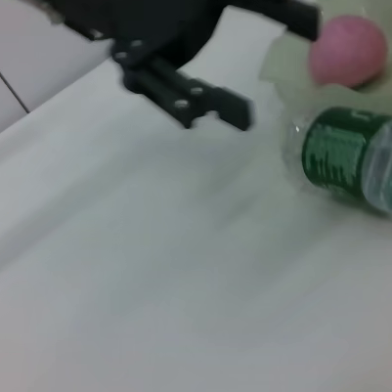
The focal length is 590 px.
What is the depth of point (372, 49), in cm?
47.2
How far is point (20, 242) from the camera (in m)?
0.579
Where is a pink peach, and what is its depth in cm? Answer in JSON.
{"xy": [348, 48], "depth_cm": 47.1}
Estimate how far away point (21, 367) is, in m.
0.432
